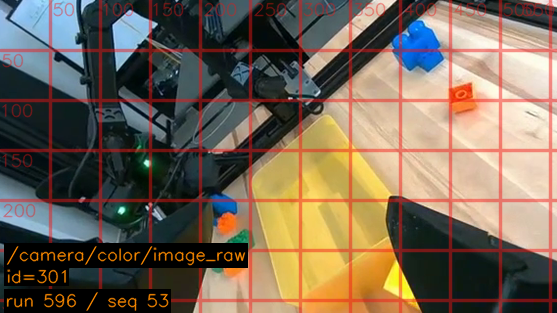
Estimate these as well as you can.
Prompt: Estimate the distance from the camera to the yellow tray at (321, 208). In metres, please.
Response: 0.52 meters

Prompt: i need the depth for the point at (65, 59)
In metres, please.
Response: 2.90 meters

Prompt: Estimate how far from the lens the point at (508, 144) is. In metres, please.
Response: 0.39 meters

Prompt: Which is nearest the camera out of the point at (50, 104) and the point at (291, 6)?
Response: The point at (50, 104)

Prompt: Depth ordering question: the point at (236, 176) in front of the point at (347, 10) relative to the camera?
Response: Yes

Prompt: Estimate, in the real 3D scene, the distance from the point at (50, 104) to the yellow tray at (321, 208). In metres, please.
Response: 3.00 meters

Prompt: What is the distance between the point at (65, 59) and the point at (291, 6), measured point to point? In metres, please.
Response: 2.30 meters

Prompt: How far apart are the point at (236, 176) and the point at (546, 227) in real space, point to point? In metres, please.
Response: 0.56 meters

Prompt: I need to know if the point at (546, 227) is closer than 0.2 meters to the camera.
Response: No

